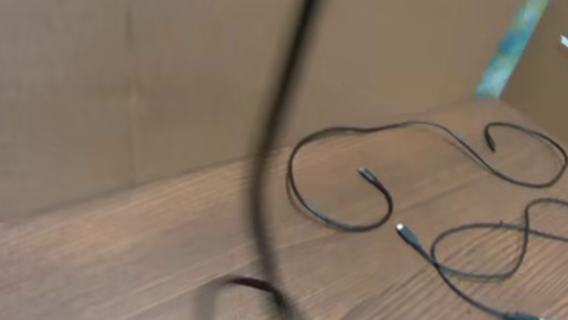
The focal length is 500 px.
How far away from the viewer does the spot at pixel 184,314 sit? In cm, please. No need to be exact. I'd estimate 46 cm.
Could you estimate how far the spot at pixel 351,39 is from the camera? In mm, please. 664 mm from the camera.
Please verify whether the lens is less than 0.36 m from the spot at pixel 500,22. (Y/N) N
